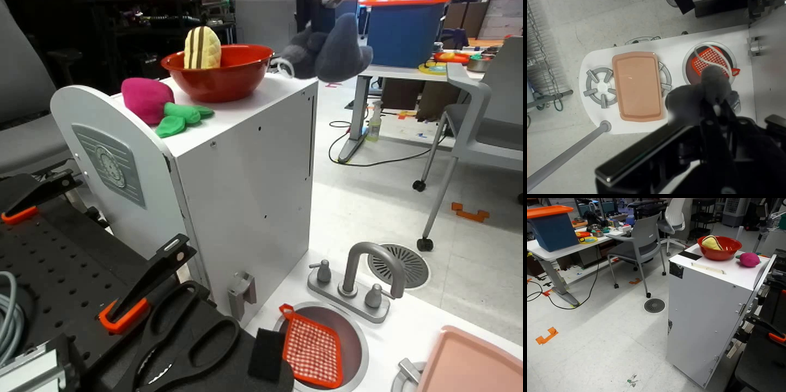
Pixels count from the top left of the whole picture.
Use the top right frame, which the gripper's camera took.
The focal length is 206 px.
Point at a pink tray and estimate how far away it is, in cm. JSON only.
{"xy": [638, 87], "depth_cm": 65.9}
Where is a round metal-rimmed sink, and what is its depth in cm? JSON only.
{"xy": [685, 66], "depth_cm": 64.0}
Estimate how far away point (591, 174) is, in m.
1.41
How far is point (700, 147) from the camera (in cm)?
12.4
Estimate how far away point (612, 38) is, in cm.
115.7
